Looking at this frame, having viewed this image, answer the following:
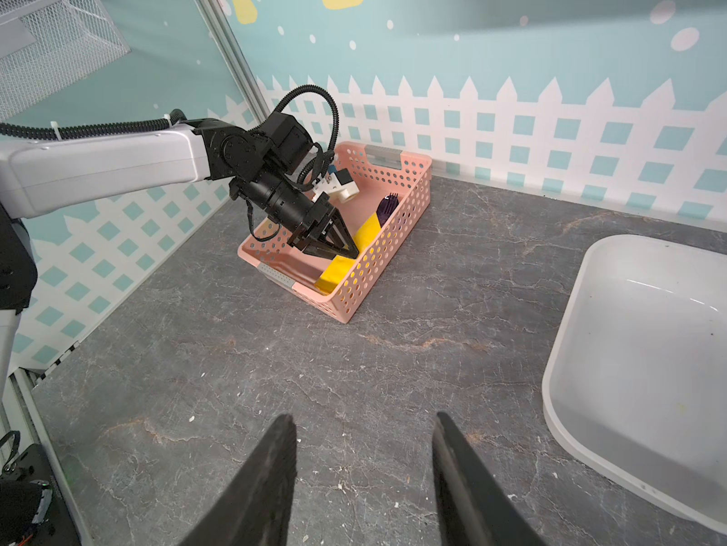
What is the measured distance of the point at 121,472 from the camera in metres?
0.423

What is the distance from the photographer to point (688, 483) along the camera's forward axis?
27.7 cm

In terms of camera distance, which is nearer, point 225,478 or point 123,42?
point 225,478

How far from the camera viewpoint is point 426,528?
0.308m

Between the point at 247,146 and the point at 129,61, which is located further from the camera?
the point at 129,61

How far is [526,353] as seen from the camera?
374 mm

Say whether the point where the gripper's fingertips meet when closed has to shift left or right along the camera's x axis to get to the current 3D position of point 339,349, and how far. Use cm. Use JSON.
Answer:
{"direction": "left", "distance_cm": 3.3}

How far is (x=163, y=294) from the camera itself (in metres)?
0.607

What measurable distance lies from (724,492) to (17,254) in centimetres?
65.1

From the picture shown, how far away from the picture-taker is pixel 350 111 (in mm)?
662

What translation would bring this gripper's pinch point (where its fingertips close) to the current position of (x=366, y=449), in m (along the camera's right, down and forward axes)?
(0.005, 0.144, 0.265)

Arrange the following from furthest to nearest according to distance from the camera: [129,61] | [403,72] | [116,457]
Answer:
[129,61] > [403,72] > [116,457]

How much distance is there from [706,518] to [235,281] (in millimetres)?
619

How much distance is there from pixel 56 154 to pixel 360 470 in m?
0.427

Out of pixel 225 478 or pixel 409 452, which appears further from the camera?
pixel 225 478

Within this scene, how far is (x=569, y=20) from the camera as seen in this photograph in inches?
14.25

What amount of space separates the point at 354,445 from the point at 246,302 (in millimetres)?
296

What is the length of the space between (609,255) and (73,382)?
839 millimetres

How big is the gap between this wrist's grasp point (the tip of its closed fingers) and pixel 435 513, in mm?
289

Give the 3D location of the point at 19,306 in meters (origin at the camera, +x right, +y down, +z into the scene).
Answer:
(-0.322, 0.029, 0.285)

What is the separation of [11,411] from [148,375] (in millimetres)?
270

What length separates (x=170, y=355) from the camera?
51.6cm

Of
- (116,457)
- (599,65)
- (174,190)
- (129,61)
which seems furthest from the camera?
(174,190)

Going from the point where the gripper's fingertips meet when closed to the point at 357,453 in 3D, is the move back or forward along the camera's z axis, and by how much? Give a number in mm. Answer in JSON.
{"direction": "forward", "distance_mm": 265}

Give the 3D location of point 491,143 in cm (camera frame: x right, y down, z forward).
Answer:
(22.6, -21.5, 53.1)

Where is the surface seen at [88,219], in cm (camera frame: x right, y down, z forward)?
(-55.1, -10.2, 60.6)

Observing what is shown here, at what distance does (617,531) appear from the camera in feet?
0.902
